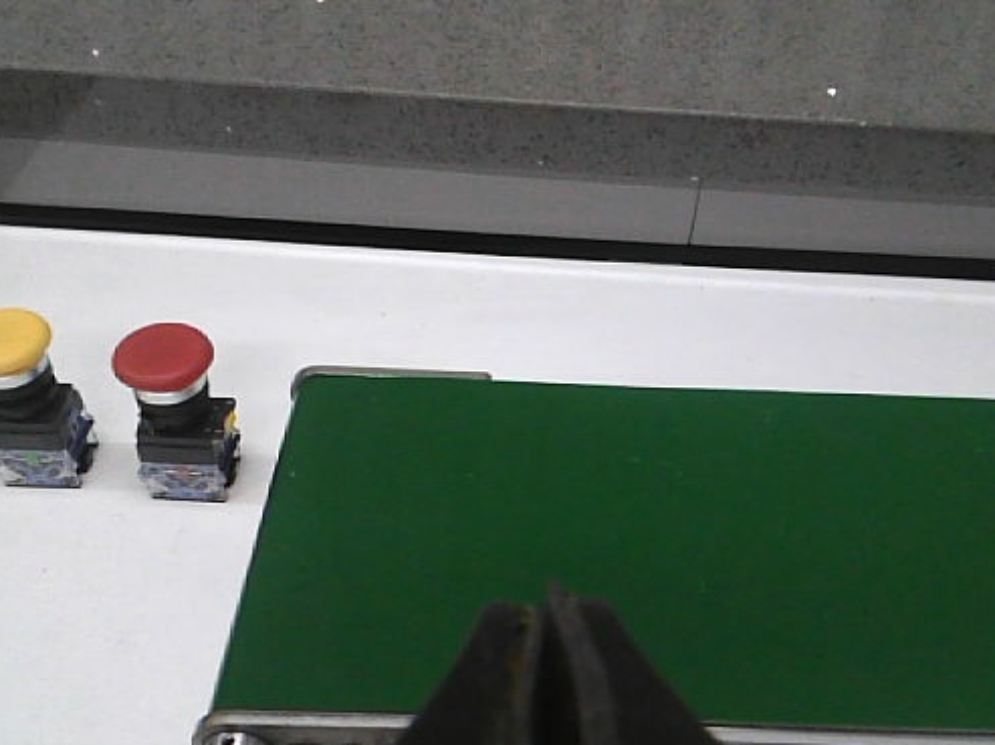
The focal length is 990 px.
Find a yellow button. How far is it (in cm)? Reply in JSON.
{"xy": [1, 342], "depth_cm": 39.8}
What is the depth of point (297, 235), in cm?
58.4
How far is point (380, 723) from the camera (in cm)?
29.6
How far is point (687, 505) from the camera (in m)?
0.36
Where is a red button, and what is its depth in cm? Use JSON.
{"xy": [162, 358], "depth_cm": 39.7}
